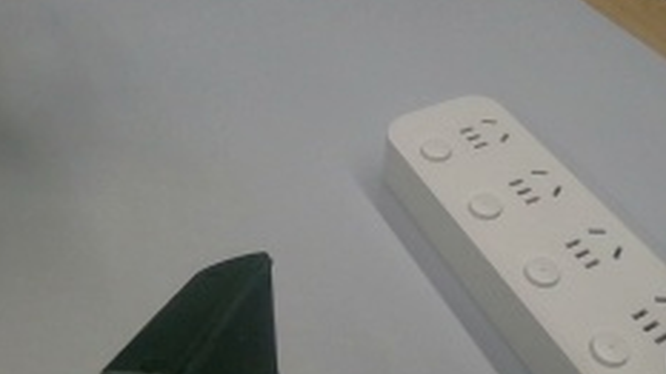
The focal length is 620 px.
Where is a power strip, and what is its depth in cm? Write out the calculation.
Position in the image: (530, 255)
Edges: (509, 341), (639, 238)
Size in the image = √((639 − 509)² + (341 − 238)²) = 166 px
Real size ≈ 7.4 cm
Depth = focal length × real size / size in the image = 620 × 7.4 / 166 = 27.6 cm
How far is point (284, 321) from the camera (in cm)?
27.1
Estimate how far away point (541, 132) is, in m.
0.367
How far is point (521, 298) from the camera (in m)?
0.250
